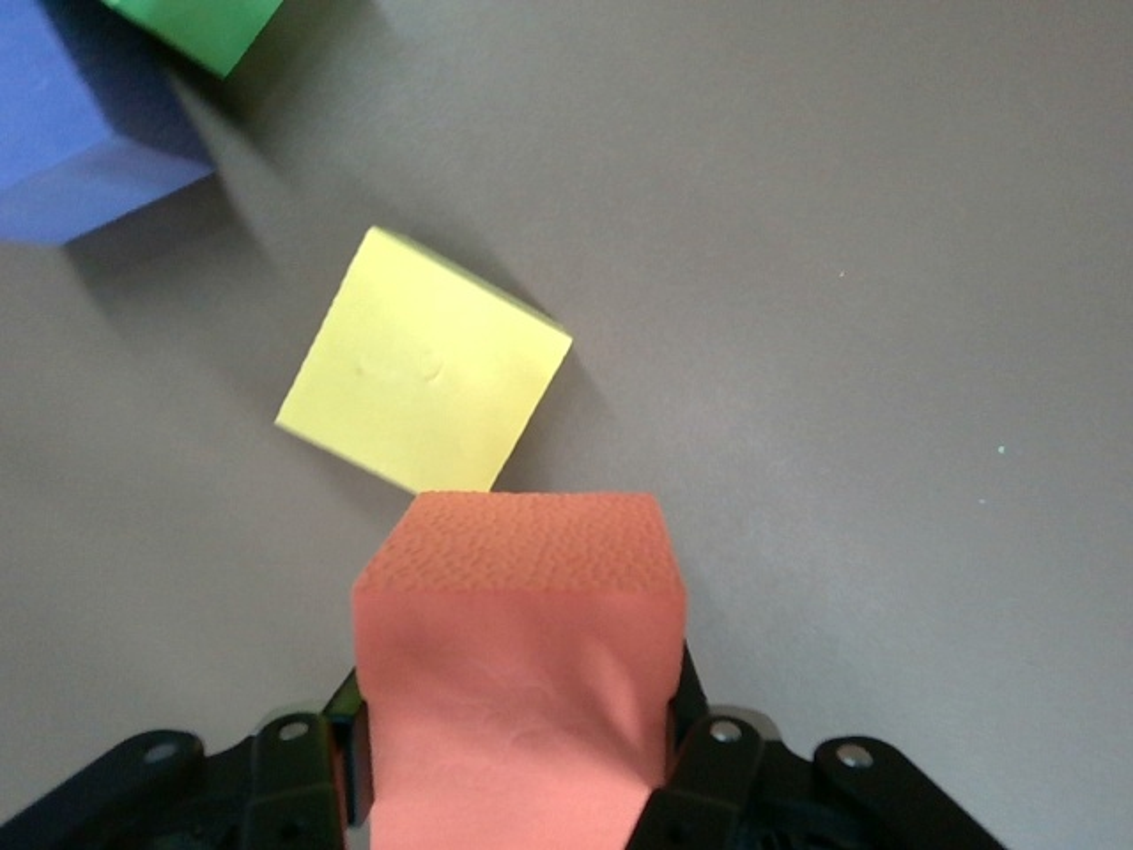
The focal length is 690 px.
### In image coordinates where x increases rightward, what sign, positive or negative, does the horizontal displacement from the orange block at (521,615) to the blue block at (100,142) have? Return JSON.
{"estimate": "negative"}

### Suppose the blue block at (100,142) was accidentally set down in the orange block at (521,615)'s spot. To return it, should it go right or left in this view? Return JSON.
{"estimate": "left"}

